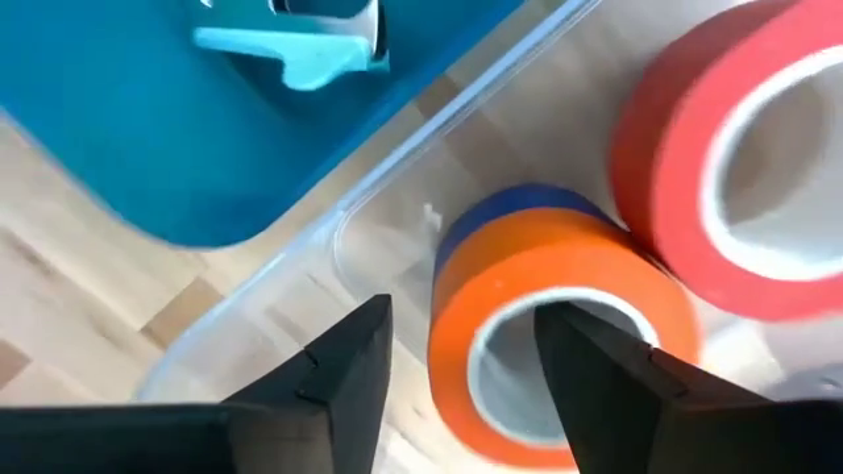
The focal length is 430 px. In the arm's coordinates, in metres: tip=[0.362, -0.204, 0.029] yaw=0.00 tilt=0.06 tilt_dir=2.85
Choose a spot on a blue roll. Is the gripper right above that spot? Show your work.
Blue roll: at (507, 203)
Spot straight below the gripper: (470, 308)
Offset right in the image ≈ 0.009 m
Offset up in the image ≈ 0.024 m
Image right, in the arm's axes = (cos(yaw), sin(yaw)) = (cos(0.00), sin(0.00)) = (1.000, 0.000)
Image up, in the arm's axes = (-sin(yaw), cos(yaw)) = (0.000, 1.000)
Move = offset right * image right + offset up * image up = 0.009 * (1.000, 0.000) + 0.024 * (0.000, 1.000) = (0.009, 0.024) m
New position = tip + move = (0.362, -0.204) + (0.009, 0.024) = (0.371, -0.180) m
Length of the move = sqrt(0.009^2 + 0.024^2) = 0.026 m
Lined up (within 0.02 m)? 0.026 >= 0.02, so no
